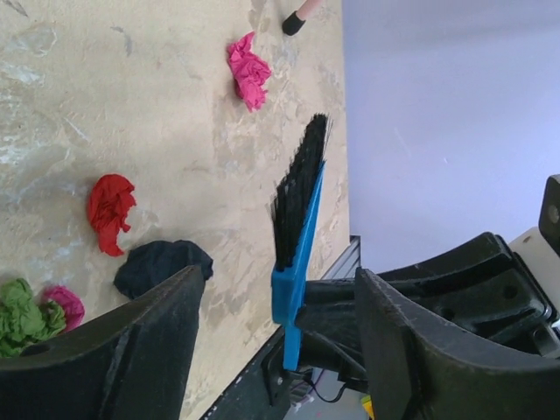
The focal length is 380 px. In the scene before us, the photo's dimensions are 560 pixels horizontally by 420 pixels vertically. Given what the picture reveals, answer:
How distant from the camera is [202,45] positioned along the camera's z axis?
334 millimetres

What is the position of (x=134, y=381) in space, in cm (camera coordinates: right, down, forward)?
(-3.3, 3.9, 8.7)

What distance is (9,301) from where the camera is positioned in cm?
19.7

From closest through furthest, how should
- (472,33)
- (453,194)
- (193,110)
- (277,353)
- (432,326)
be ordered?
(432,326)
(193,110)
(277,353)
(472,33)
(453,194)

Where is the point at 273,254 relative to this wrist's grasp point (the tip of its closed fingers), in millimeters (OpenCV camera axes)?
(-7, 30, 322)

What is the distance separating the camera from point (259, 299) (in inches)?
17.65

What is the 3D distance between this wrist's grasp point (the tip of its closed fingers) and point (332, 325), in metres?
0.08

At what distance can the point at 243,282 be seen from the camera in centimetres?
41.4

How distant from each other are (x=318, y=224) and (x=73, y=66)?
16.85 inches

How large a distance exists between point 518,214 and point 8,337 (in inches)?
27.32

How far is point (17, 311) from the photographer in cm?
19.8

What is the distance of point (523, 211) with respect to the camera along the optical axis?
2.015 ft

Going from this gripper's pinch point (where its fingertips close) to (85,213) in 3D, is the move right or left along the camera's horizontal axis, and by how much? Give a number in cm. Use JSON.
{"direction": "left", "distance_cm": 12.4}

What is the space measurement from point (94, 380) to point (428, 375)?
6.2cm

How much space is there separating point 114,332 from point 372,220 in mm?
697

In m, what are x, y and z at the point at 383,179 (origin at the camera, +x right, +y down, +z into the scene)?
(0.199, -0.057, 0.709)

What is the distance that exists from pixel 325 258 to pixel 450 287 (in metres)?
0.43

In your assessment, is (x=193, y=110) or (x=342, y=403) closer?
(x=193, y=110)

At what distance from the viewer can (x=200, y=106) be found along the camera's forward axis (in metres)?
0.34

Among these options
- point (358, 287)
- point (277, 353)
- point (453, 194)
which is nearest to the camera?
point (358, 287)

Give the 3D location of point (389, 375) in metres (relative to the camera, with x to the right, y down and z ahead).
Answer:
(0.028, 0.043, 0.095)

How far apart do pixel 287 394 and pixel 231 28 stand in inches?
17.96

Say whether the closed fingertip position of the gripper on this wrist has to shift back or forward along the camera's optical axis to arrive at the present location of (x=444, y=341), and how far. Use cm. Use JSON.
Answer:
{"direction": "back", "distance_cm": 7.0}

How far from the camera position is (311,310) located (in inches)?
8.11

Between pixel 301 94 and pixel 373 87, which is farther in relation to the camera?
pixel 373 87

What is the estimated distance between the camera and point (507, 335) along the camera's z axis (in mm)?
182

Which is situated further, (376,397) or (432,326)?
(376,397)
